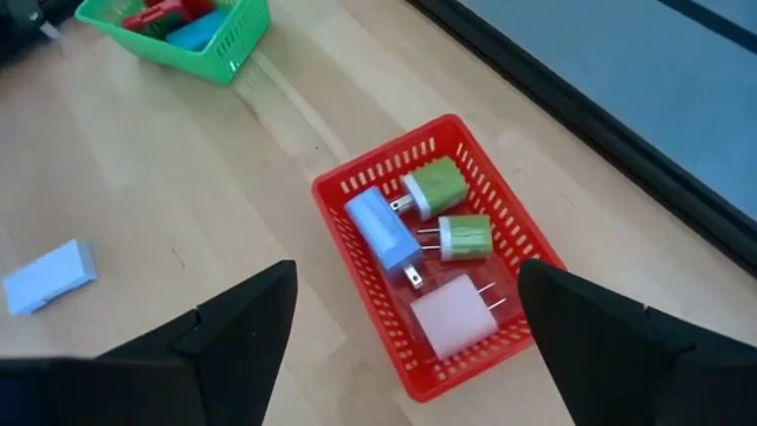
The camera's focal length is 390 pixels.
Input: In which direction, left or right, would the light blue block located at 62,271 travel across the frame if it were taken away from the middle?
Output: left
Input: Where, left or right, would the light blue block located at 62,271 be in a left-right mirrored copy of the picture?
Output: right
